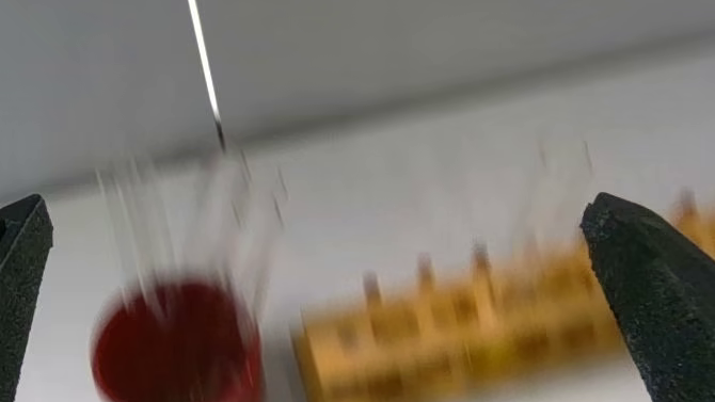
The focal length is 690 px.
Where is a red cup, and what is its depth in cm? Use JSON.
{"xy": [175, 340], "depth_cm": 36.9}
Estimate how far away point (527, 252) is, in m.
0.442
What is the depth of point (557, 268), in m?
0.336
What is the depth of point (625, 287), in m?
0.109
